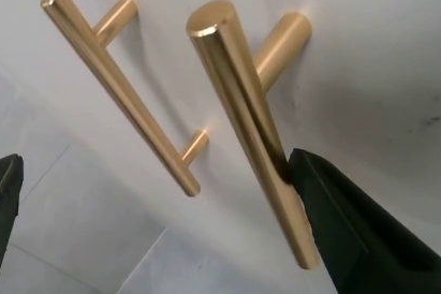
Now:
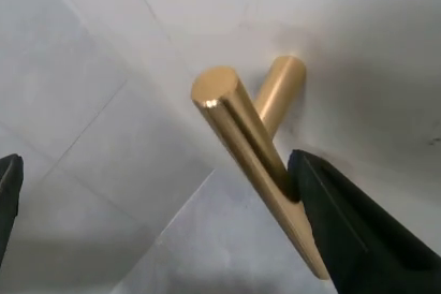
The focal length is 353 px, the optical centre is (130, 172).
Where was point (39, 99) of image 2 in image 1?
out of view
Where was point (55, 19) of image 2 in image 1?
out of view
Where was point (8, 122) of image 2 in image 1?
out of view
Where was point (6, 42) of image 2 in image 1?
out of view
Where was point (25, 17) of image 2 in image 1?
out of view
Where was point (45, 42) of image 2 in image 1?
out of view
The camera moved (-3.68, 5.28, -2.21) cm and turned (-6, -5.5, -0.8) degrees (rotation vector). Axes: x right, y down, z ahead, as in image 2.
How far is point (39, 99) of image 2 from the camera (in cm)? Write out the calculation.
Same point in image 1: out of view, so can't triangulate
Estimated depth ≈ 54.4 cm
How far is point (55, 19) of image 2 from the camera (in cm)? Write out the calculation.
Same point in image 1: out of view, so can't triangulate
Estimated depth ≈ 49.8 cm
